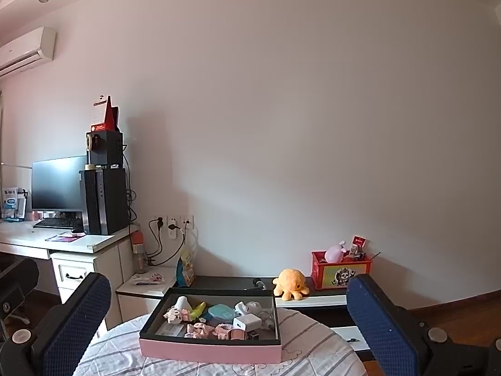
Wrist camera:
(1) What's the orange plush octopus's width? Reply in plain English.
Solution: 0.16m or so.
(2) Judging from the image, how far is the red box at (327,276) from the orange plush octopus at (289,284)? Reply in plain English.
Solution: approx 0.23m
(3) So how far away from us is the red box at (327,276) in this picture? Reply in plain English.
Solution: About 1.41m.
